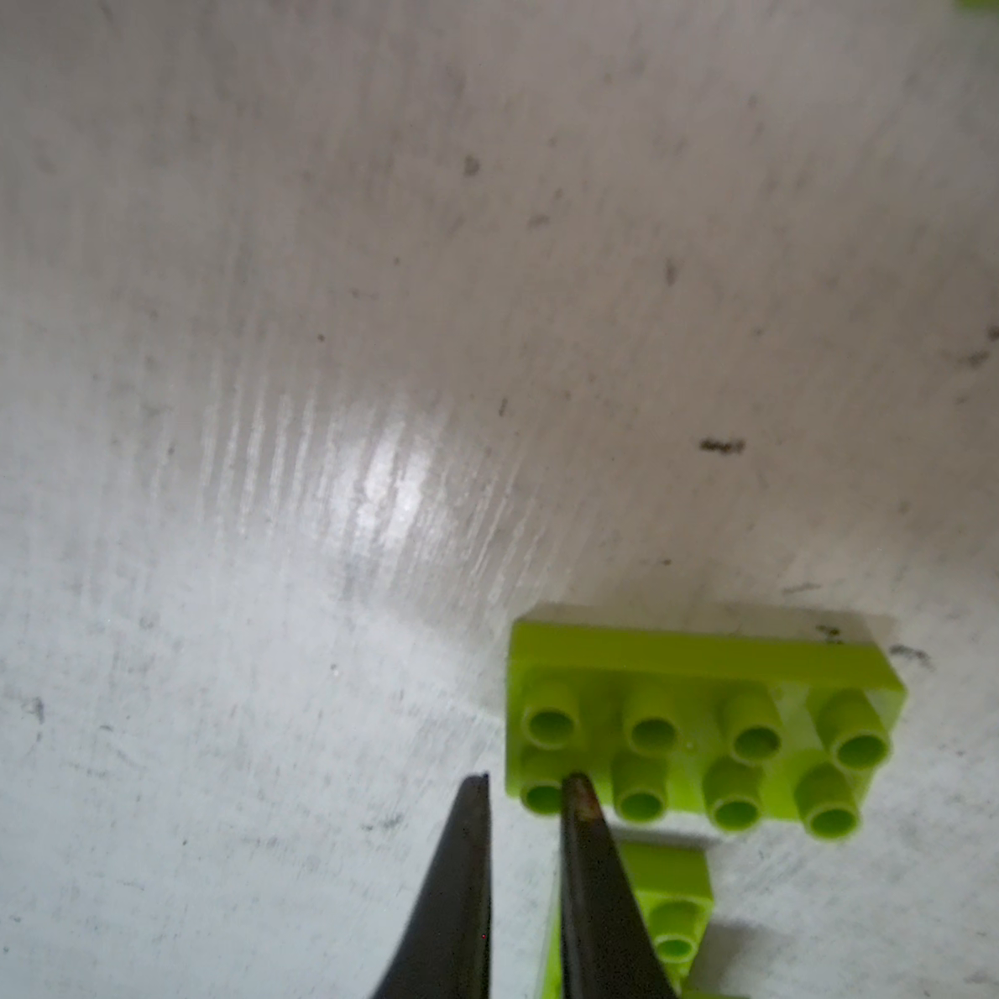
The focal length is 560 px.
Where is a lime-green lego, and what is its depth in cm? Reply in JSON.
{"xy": [740, 729], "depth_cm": 8.8}
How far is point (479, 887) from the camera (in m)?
0.077
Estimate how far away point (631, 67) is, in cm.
6.7
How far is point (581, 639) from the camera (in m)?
0.096
